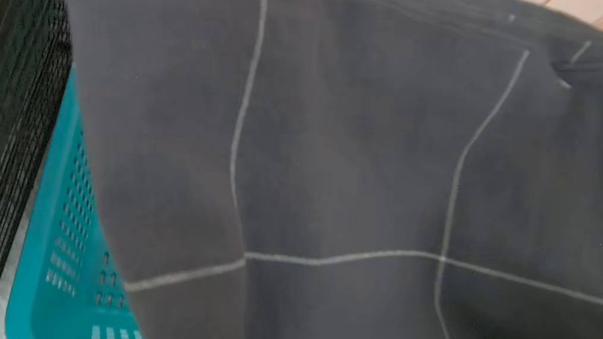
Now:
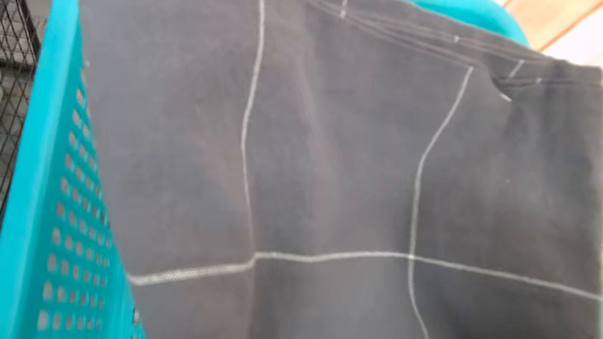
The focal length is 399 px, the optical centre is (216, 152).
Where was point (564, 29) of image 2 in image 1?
hidden
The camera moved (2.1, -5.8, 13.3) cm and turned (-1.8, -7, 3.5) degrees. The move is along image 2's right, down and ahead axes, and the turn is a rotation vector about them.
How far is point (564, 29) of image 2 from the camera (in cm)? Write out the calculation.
Same point in image 1: hidden, so can't triangulate
Estimated depth ≈ 33.0 cm
